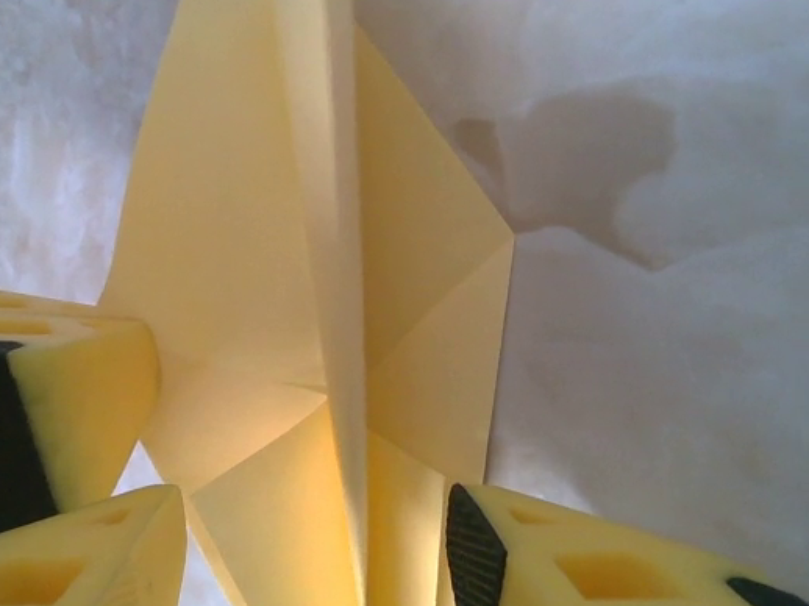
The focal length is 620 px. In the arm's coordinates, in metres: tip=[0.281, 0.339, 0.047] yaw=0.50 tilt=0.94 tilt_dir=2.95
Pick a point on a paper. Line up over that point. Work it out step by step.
Paper: at (308, 503)
Where the gripper would land: (450, 479)
Error right in the image ≈ -0.028 m
Error up in the image ≈ -0.007 m
Image right, in the arm's axes = (cos(yaw), sin(yaw)) = (cos(0.50), sin(0.50)) = (0.878, 0.479)
Image up, in the arm's axes = (-sin(yaw), cos(yaw)) = (-0.479, 0.878)
Move = error right × image right + error up × image up = -0.028 × (0.878, 0.479) + (-0.007) × (-0.479, 0.878) = (-0.021, -0.020) m
New position = tip + move = (0.281, 0.339) + (-0.021, -0.020) = (0.260, 0.319) m
Distance to move = √((-0.021)² + (-0.020)²) = 0.029 m
Lined up to begin with (within 0.02 m)? 0.029 ≥ 0.02, so no
